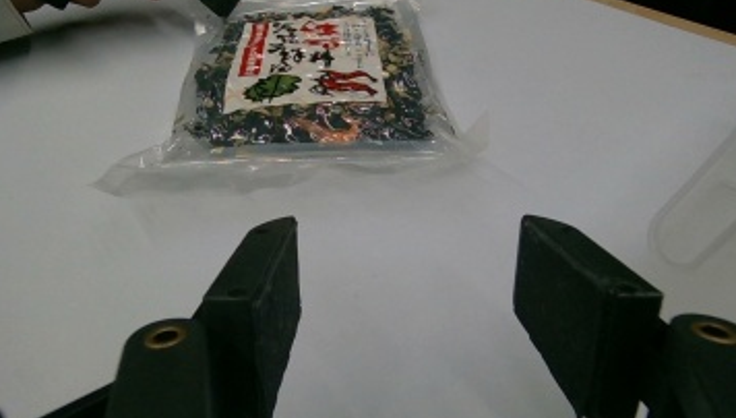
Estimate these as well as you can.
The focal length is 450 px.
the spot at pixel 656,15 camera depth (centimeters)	39.9
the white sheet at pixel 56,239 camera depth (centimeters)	22.1
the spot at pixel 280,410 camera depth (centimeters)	16.0
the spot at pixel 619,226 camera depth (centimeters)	21.8
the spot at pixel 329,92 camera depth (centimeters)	27.9
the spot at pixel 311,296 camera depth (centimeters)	19.4
